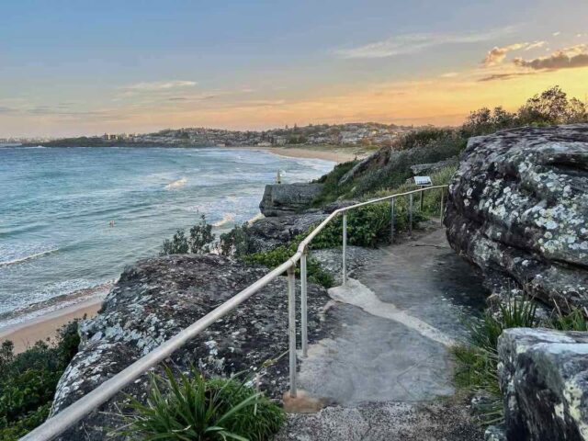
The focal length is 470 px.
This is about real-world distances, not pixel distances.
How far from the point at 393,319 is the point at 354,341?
0.77 metres

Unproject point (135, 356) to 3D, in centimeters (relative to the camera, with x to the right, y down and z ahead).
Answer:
(-148, 127, 436)

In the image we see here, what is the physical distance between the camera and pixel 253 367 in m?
3.99

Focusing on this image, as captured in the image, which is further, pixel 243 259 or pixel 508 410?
pixel 243 259

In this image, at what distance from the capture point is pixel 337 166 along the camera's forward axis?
1224 inches

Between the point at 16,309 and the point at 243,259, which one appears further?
the point at 16,309

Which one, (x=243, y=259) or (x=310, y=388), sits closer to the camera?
(x=310, y=388)

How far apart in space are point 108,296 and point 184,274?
948 mm

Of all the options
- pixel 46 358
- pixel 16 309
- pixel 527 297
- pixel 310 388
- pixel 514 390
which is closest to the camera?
pixel 514 390

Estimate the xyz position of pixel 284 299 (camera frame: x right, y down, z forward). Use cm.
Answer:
(-12, 96, 565)

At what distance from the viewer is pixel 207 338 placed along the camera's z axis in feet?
14.5

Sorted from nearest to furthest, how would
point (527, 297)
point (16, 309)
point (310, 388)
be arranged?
point (310, 388) → point (527, 297) → point (16, 309)

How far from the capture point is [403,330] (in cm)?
486

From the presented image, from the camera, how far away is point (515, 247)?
16.2 feet

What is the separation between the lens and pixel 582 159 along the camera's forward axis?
4.60 metres

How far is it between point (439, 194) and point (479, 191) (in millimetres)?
7673

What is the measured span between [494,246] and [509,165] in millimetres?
932

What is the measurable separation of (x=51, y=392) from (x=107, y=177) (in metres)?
60.2

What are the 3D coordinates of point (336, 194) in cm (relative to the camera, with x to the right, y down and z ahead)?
(221, -135, 2408)

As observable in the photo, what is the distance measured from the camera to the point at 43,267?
1989 cm

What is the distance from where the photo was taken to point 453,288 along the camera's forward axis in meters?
6.12

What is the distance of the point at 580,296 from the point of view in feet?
13.3

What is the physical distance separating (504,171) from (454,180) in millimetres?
1048
